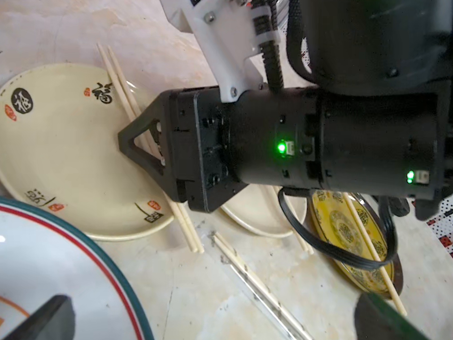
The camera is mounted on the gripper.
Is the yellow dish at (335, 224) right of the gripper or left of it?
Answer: right
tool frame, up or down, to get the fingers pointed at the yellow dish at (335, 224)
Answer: down
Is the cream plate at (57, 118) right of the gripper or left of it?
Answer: left
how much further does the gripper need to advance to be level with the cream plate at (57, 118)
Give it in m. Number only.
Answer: 0.149
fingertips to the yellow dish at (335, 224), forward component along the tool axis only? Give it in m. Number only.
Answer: 0.221
